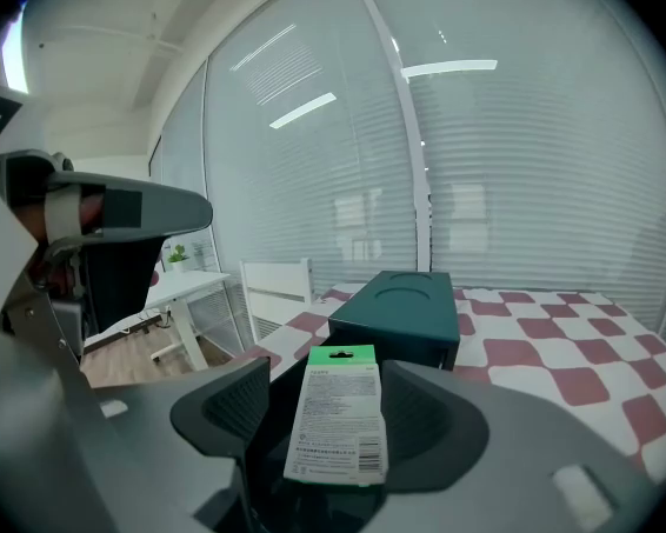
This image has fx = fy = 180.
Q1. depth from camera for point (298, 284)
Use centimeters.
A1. 51.0 centimeters.

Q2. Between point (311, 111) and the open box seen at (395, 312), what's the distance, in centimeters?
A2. 64.3 centimeters.

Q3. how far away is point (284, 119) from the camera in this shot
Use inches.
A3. 20.8 inches.

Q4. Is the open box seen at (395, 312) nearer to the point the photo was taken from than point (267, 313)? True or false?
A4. True.

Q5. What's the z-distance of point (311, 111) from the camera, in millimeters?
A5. 479 millimeters.

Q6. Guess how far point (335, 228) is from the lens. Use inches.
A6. 21.6 inches.

